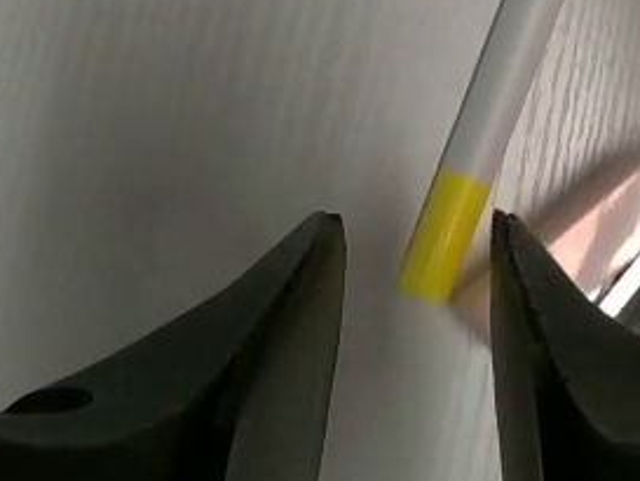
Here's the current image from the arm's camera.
Prompt: How far back from the lens is the spot at (130, 92)?
Response: 22.0 cm

Prompt: The spot at (113, 301) — depth?
Response: 22.6 cm

Prompt: Please compute the straight-line distance between the spot at (113, 301) and the spot at (608, 52).
Response: 13.1 cm

Prompt: How far is the spot at (62, 102) from me, looking through this camera?
Response: 22.2 cm

Prompt: the depth at the spot at (169, 71)?
Response: 21.9 cm

Prompt: I want to know how far the spot at (631, 116) is from the camera.
Response: 21.0 cm

Prompt: Depth of the spot at (608, 52) from the viewer?
Response: 20.9 cm

